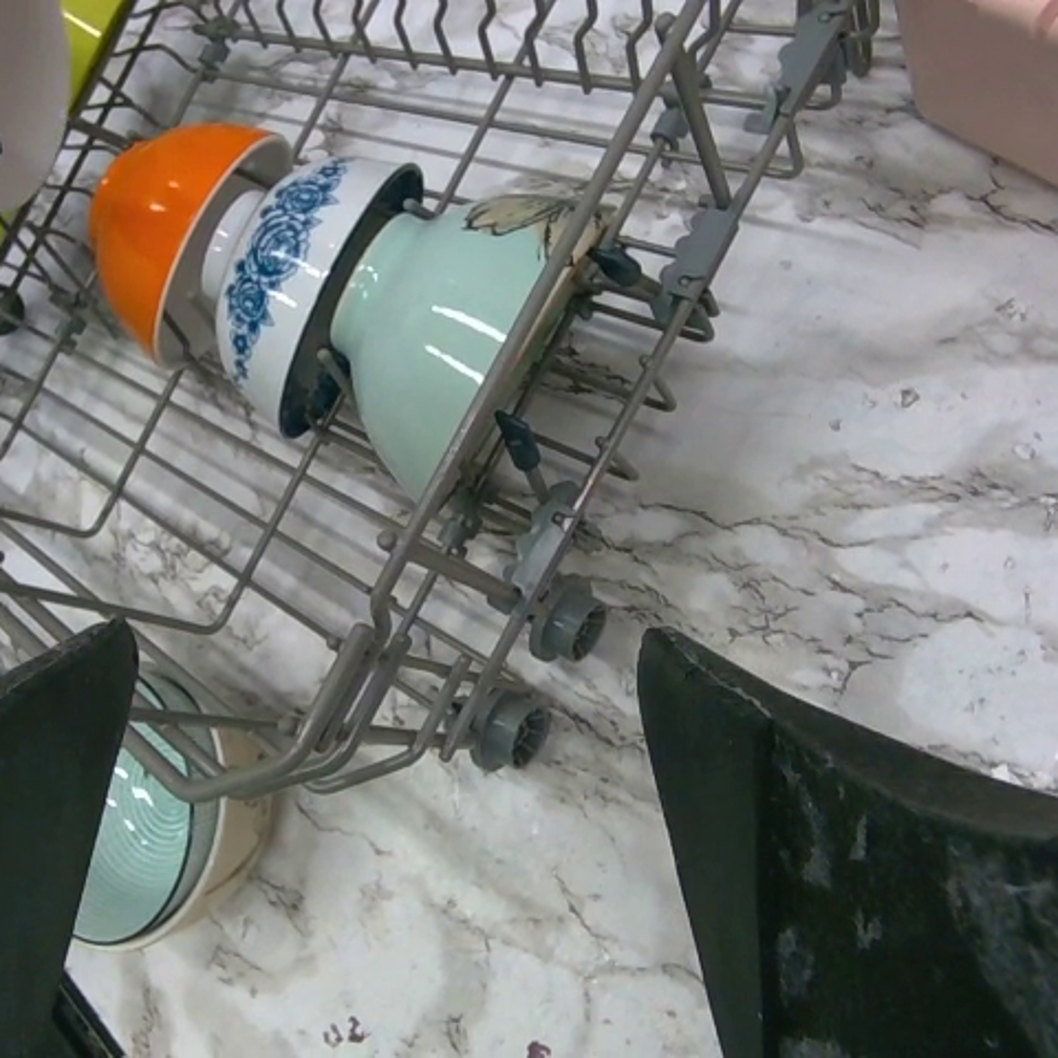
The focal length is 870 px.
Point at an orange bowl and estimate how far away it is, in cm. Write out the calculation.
Location: (155, 199)
Edge pixels: (108, 300), (229, 124)
Size in the image = sqrt((229 - 108)^2 + (300 - 124)^2) = 214 px
Real size: about 9.1 cm
Depth = focal length * real size / size in the image = 870 * 9.1 / 214 = 37.0 cm
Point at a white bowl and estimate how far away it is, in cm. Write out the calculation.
Location: (311, 225)
Edge pixels: (241, 391), (342, 159)
Size in the image = sqrt((342 - 241)^2 + (391 - 159)^2) = 253 px
Real size: about 9.2 cm
Depth = focal length * real size / size in the image = 870 * 9.2 / 253 = 31.6 cm
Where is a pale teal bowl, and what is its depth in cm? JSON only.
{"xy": [439, 287], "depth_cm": 25.8}
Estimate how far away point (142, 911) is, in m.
0.33
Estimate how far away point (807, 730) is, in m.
0.10
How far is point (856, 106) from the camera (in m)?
0.35
